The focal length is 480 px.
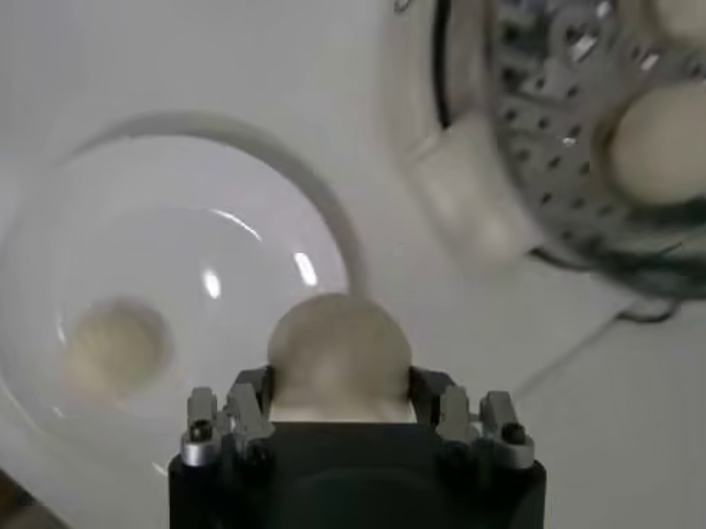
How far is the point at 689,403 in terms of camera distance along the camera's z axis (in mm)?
615

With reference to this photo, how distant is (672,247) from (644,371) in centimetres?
30.0

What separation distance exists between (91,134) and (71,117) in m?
0.020

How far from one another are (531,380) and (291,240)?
1.054ft

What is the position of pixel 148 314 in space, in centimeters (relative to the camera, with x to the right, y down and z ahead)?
(-18.8, 4.6, 42.5)

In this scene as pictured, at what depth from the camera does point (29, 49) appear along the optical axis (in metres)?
0.357

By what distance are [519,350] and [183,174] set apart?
395 mm

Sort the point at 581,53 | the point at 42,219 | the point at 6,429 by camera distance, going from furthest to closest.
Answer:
the point at 6,429
the point at 42,219
the point at 581,53

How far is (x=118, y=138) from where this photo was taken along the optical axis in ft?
1.274

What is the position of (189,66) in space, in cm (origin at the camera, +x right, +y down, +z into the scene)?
(-13.8, -16.5, 39.1)

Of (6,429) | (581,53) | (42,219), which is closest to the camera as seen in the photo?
(581,53)

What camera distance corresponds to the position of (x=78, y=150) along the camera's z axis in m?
0.382

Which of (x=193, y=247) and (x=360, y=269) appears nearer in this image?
(x=193, y=247)

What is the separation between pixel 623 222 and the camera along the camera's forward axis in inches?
14.20

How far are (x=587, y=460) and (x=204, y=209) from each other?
53.9cm

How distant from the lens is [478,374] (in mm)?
532

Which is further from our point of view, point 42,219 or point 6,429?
point 6,429

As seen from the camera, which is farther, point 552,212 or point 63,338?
point 63,338

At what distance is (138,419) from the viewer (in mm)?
445

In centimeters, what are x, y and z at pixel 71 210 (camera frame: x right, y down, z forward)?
(-23.7, -4.5, 38.3)

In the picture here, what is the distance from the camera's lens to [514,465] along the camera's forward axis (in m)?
0.151

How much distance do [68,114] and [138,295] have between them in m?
0.163

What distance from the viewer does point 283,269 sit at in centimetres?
44.3
